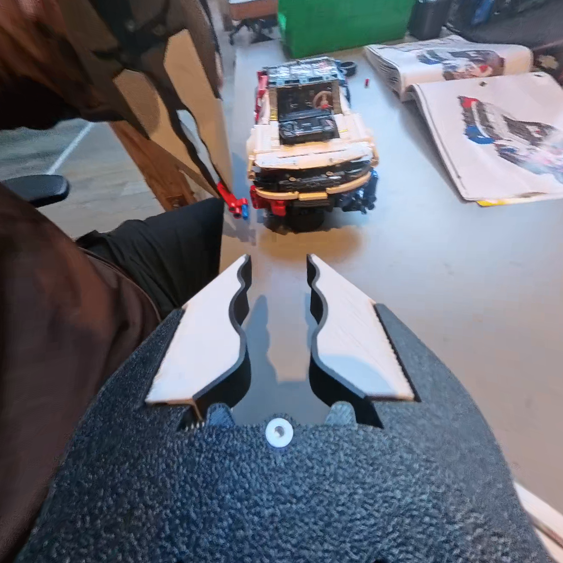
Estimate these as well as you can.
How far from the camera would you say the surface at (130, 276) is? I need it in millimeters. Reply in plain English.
Close to 364 millimetres.
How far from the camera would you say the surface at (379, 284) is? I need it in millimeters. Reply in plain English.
Close to 208 millimetres.
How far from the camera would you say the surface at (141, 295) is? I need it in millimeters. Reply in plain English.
Close to 327 millimetres.
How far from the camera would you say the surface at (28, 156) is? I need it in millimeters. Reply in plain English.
Close to 2104 millimetres.
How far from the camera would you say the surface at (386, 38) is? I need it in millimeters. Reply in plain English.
Close to 551 millimetres.
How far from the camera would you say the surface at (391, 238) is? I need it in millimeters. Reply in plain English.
Close to 234 millimetres.
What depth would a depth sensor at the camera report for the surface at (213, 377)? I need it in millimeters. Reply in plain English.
Somewhere near 67 millimetres.
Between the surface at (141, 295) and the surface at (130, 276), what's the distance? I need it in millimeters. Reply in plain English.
Around 60 millimetres.
